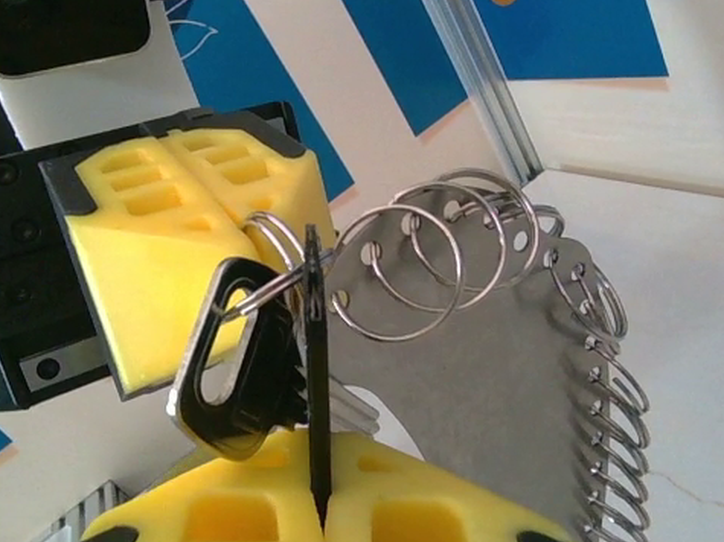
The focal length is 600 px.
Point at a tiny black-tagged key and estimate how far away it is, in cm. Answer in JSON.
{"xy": [262, 399], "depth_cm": 8.0}
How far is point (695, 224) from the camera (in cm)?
59.3
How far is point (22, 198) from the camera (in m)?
0.15
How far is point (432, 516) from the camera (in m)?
0.07
